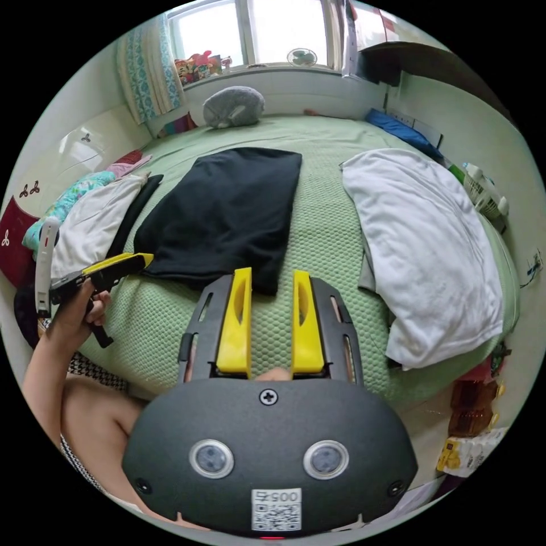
Depth-wise, of point (248, 154) and point (168, 178), the nearer is point (248, 154).
The difference in camera distance, point (281, 232) minus point (384, 242), is 50 mm.
A straight line from point (168, 178) to point (274, 169) would be 356 mm long.
